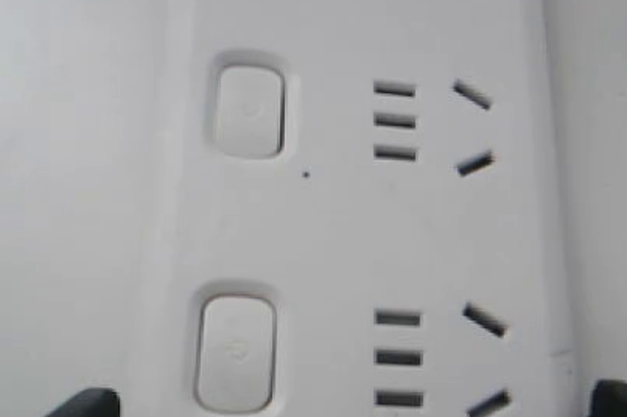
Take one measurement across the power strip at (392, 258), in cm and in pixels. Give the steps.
Real size ≈ 6.9 cm
Opposite edges: (148, 258), (562, 258)
Apparent size = 562 - 148 = 414 px
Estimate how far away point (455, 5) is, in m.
0.14
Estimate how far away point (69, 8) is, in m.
0.16
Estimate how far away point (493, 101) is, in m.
0.14
